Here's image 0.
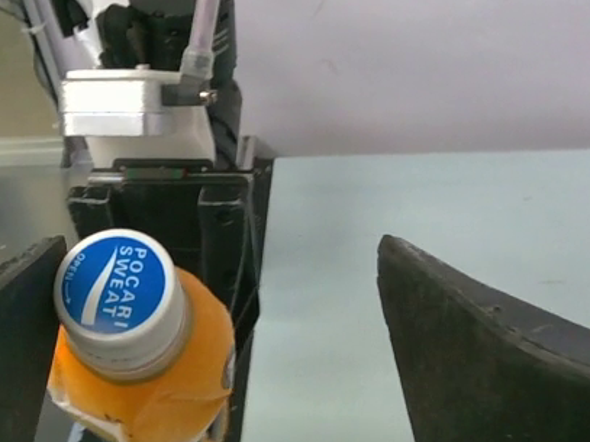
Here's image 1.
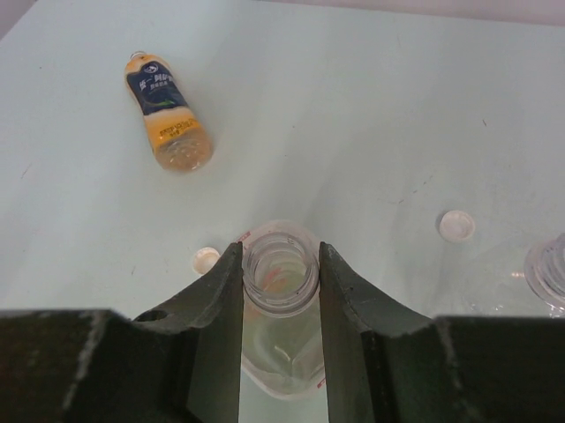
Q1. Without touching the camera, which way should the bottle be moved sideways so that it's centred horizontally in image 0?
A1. right

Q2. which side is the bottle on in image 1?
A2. left

